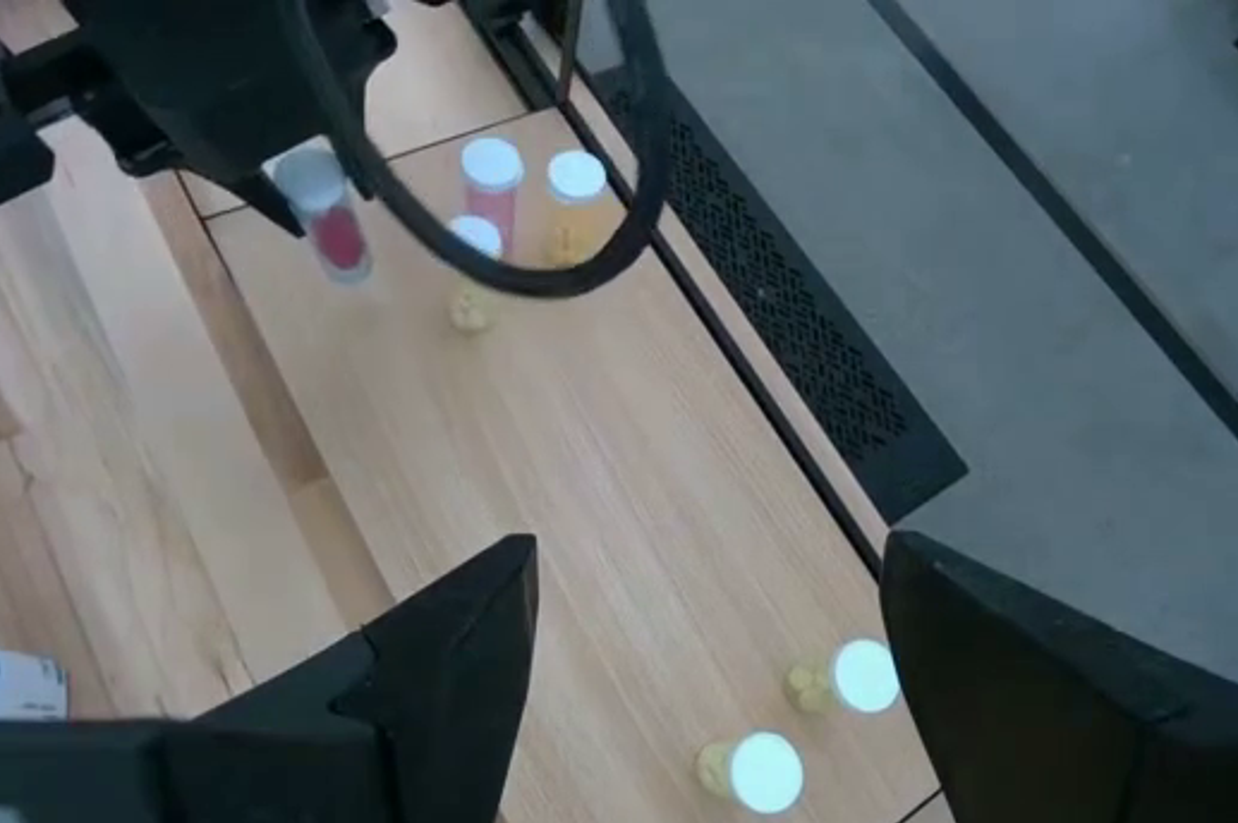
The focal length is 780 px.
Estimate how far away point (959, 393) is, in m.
1.469
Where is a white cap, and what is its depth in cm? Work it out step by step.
Location: (492, 156)
Endpoints: (462, 170), (521, 160)
Size in pixels = sqrt((521 - 462)**2 + (170 - 160)**2) = 60 px
Real size ~ 2.7 cm
Depth = focal length * real size / size in pixels = 780 * 2.7 / 60 = 35.1 cm
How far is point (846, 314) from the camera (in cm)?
81.4
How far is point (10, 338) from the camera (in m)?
0.385
